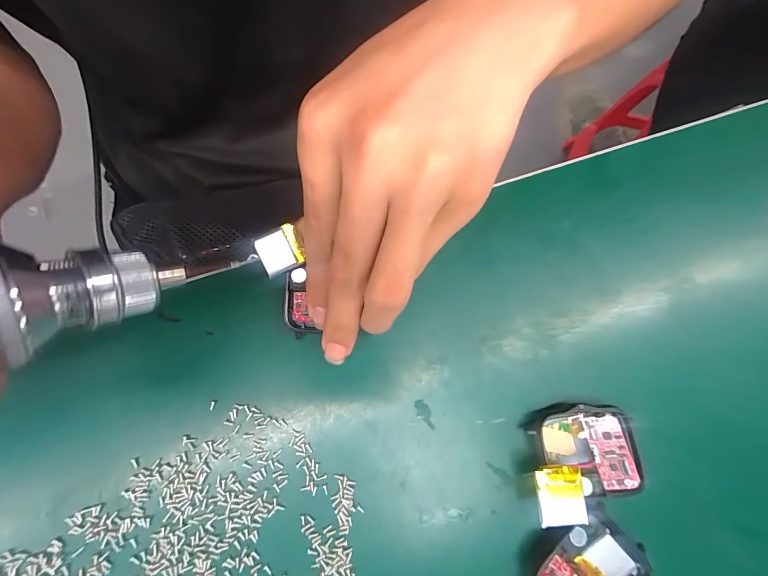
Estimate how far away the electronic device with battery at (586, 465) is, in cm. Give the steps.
Opposite edges: (586, 403), (586, 524)
Actual size ≈ 5.2 cm
Size in the image = 524 - 403 = 121 px
Focal length ≈ 330 px
Depth = focal length * actual size / size in the image = 330 * 5.2 / 121 = 14.2 cm
